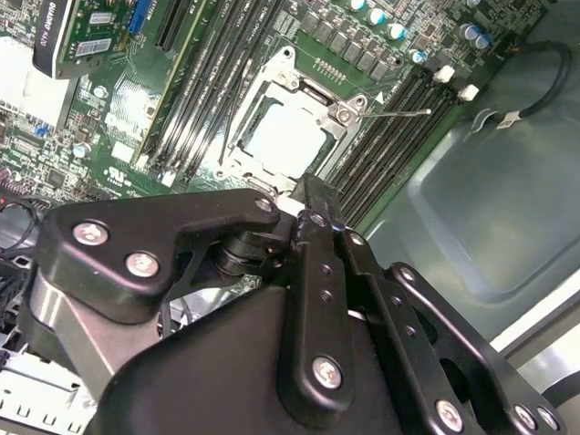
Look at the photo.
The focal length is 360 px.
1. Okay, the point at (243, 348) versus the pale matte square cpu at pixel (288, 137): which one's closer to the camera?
the point at (243, 348)
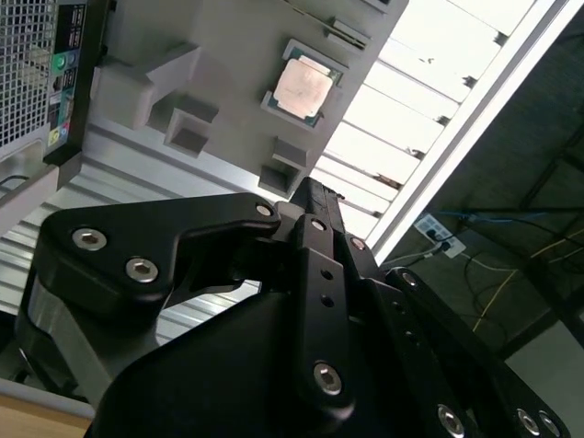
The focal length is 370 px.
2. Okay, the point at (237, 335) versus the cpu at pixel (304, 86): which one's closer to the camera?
the point at (237, 335)
